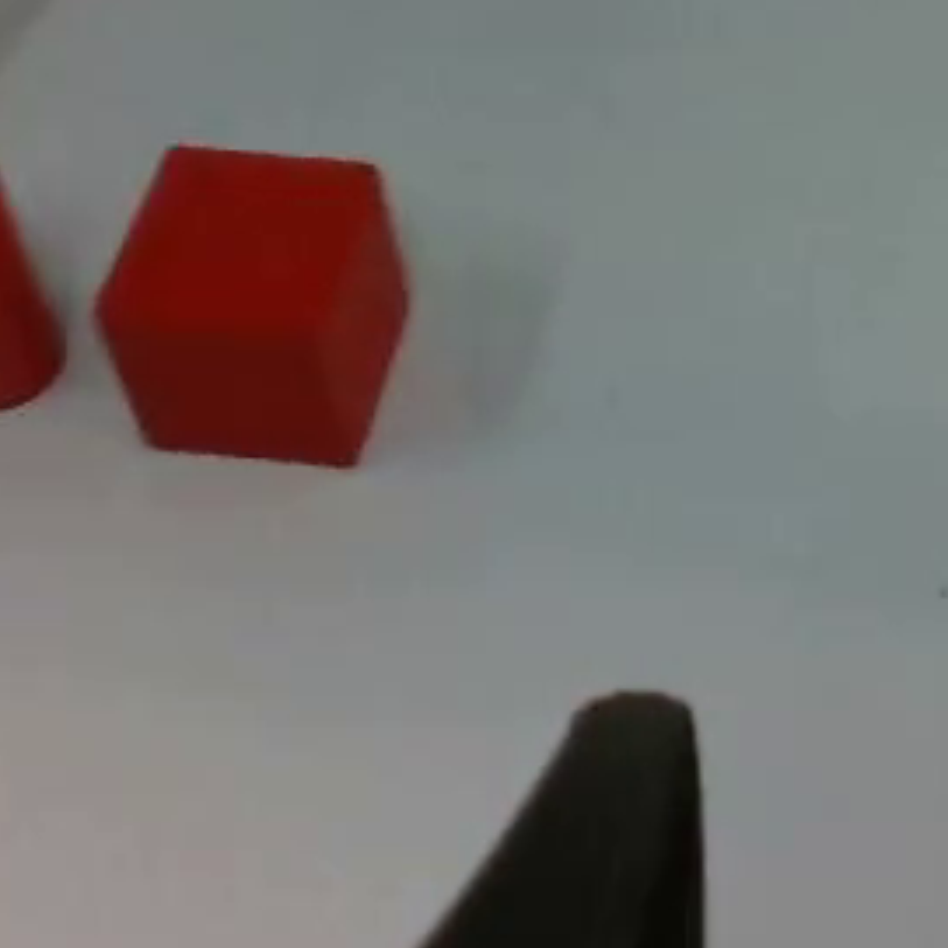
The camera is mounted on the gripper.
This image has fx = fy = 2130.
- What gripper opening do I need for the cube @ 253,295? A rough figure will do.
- I'd estimate 7 cm.
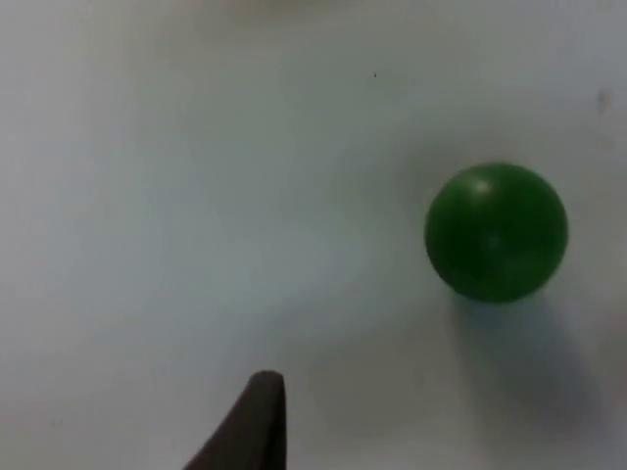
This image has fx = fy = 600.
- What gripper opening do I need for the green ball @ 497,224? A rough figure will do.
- I'd estimate 4 cm.
